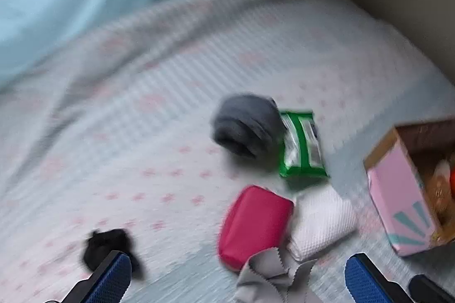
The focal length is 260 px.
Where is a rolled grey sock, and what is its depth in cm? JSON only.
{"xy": [245, 129], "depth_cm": 30.8}
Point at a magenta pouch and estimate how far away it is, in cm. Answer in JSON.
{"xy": [253, 224], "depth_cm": 28.8}
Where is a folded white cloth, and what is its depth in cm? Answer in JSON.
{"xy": [324, 222], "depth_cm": 31.6}
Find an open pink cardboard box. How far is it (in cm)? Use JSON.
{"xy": [400, 193], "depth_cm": 30.1}
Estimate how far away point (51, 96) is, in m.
0.353
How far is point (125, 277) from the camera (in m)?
0.103
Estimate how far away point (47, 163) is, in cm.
32.4
